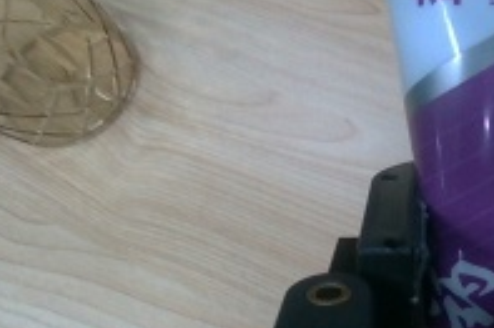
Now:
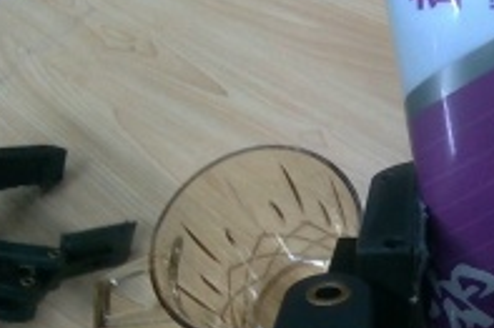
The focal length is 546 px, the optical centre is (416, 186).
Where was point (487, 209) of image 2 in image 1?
moved
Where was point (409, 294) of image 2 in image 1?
on the gripper
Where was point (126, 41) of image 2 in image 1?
out of view
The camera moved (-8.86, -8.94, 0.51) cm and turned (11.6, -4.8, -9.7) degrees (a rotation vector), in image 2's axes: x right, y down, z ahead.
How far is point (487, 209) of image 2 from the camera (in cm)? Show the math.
Same point in image 1: it moved, so can't triangulate
Depth by eye ≈ 8.6 cm
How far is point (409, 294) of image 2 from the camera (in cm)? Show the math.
Same point in image 1: it moves with the camera, so can't triangulate
Depth by eye ≈ 7.8 cm
